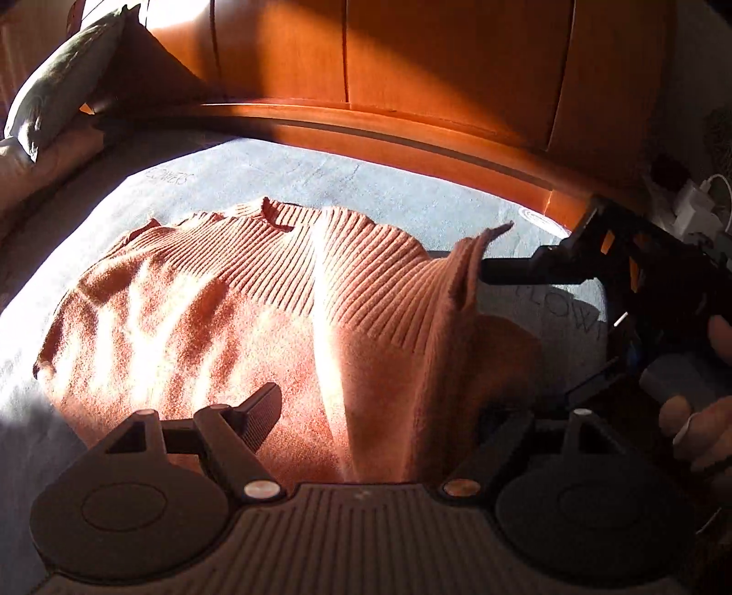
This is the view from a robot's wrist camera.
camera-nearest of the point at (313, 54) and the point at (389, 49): The point at (389, 49).
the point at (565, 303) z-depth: 28 centimetres.
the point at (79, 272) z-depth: 34 centimetres.
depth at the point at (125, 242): 35 centimetres.
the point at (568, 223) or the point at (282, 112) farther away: The point at (282, 112).
